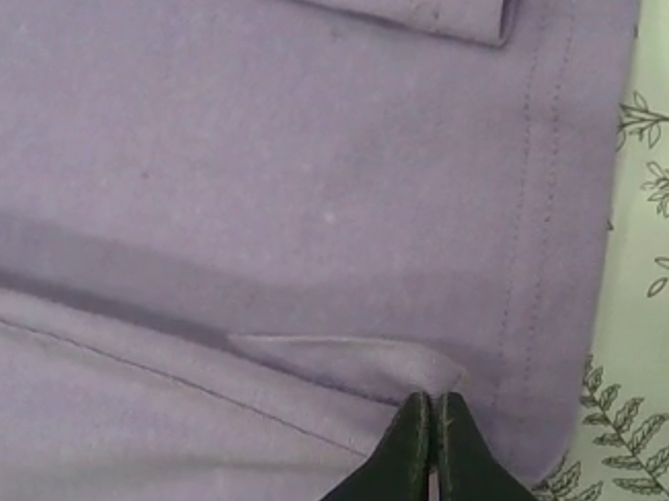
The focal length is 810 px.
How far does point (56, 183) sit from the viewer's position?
0.216 meters

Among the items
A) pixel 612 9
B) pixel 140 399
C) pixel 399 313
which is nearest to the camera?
pixel 612 9

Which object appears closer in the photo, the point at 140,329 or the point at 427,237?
the point at 427,237

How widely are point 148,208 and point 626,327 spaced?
4.65 inches

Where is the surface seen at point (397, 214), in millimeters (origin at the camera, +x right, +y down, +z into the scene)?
(14, -8, 185)

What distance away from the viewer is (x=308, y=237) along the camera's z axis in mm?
193

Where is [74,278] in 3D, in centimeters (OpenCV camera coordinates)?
(-6.6, 0.7, 21.6)

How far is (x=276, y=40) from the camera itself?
0.193m

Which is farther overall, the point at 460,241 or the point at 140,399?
the point at 140,399

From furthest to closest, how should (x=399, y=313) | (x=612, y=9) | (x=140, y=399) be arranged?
(x=140, y=399) > (x=399, y=313) > (x=612, y=9)

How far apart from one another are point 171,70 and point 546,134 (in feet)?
0.299

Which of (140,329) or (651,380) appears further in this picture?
(140,329)

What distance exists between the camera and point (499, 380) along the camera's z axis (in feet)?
0.584

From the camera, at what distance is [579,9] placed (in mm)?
167

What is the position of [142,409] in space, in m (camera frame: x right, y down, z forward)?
(-0.047, 0.040, 0.207)

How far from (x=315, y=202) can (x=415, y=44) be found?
1.67 inches

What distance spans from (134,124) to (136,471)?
0.285 ft

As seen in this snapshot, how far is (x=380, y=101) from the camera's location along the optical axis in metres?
0.184

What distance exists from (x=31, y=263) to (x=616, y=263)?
14.7 cm

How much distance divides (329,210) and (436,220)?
0.084 feet

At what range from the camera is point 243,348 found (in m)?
0.201

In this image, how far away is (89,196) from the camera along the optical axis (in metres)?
0.213

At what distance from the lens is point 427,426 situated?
0.126 m
